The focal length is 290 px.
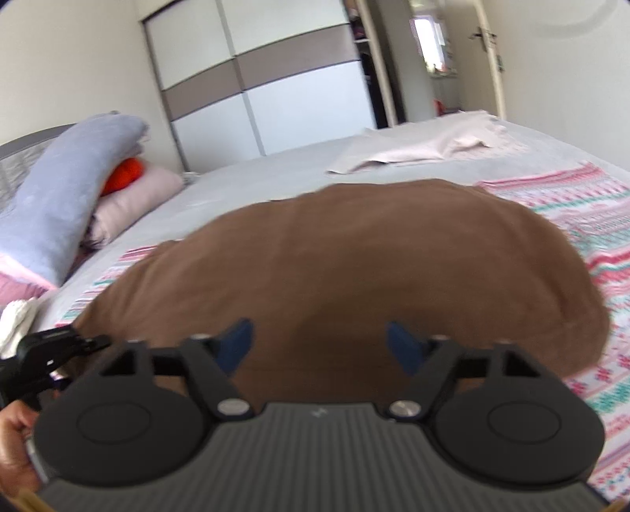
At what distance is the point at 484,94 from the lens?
161.1 cm

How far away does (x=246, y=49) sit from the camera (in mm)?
1651

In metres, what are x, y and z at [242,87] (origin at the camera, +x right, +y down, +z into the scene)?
(-0.560, -1.230, 1.805)

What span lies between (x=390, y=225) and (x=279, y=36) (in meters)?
1.99

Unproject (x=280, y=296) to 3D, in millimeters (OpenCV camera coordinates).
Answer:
(-36, 36, 266)

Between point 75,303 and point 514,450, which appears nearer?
point 514,450

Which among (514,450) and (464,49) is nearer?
(514,450)

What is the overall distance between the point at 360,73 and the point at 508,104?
3.356ft

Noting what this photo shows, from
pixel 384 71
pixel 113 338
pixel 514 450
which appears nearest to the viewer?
pixel 514 450

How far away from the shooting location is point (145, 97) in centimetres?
171.1

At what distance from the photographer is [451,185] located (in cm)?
36.2

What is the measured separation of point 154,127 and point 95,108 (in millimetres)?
582

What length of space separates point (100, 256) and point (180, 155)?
1.68 meters

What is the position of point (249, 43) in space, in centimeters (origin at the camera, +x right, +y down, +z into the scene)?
(-50.2, -151.4, 162.4)

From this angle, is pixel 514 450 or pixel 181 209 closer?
pixel 514 450

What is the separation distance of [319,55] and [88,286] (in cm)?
188.9

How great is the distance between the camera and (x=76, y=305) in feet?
1.54

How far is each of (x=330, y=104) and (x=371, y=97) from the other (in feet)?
0.96

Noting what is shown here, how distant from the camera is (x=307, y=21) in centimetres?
150.7

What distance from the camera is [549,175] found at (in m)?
0.42

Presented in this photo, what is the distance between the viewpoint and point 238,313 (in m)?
0.26

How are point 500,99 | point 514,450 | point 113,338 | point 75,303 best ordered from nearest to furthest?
1. point 514,450
2. point 113,338
3. point 75,303
4. point 500,99

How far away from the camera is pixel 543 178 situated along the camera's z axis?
42.0 cm
